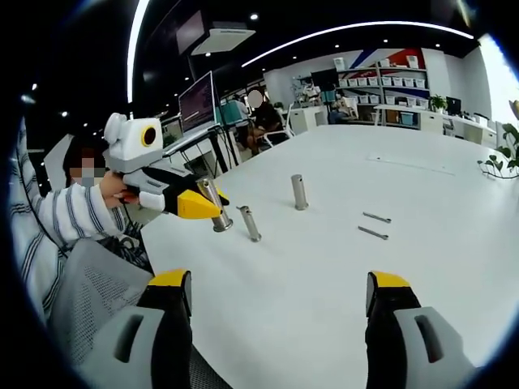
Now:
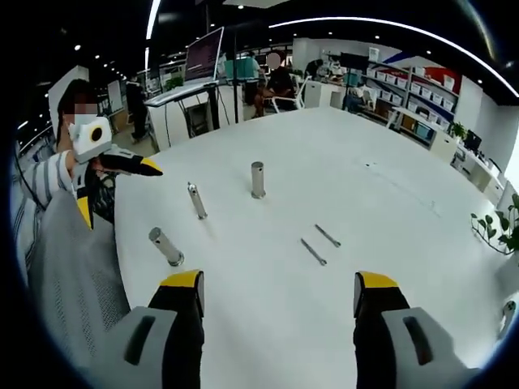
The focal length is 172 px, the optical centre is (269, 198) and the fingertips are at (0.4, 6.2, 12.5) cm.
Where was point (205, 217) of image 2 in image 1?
[259, 239]
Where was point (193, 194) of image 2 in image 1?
[246, 215]
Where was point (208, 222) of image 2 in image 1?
[264, 242]
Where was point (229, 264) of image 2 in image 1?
[303, 268]
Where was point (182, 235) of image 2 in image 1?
[243, 259]
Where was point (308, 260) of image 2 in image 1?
[373, 239]
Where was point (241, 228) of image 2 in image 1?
[300, 236]
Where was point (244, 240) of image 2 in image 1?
[308, 244]
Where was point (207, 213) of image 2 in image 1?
[260, 235]
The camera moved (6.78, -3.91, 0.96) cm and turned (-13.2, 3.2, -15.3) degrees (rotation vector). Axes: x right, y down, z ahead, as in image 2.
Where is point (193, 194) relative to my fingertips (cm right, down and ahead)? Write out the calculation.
Match in image 1: (246, 215)
Lens distortion: too large to triangulate
Depth by eye ≈ 23.5 cm
Right of the camera ≈ -11.2 cm
Down from the camera ≈ -0.5 cm
From the fingertips = (right, down, depth) - fingertips = (-11.2, -0.5, 23.5) - (0.4, 6.2, 12.5) = (-11.6, -6.7, 11.0) cm
Would closing now pinch that exact spot? no
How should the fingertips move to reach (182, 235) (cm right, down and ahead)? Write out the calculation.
Match in image 1: (243, 259)
Lens distortion: too large to triangulate
Depth by eye ≈ 24.5 cm
Right of the camera ≈ -13.8 cm
Down from the camera ≈ 5.9 cm
From the fingertips = (right, down, depth) - fingertips = (-13.8, 5.9, 24.5) - (0.4, 6.2, 12.5) = (-14.2, -0.3, 12.0) cm
Would closing now pinch that exact spot? no
